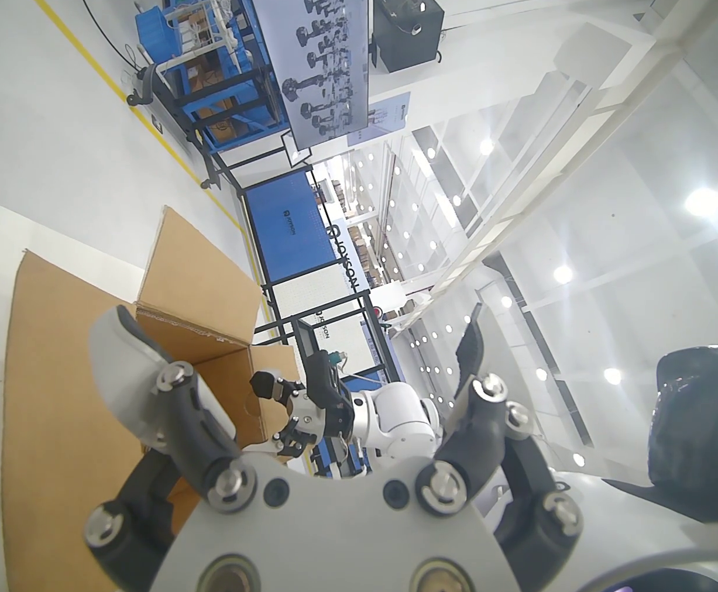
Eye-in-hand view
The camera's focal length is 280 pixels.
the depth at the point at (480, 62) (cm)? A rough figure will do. 329
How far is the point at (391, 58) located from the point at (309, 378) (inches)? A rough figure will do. 153
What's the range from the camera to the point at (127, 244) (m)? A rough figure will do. 1.30
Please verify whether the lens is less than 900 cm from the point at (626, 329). Yes.
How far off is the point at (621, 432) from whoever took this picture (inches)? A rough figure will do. 159
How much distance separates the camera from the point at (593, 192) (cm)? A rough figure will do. 416
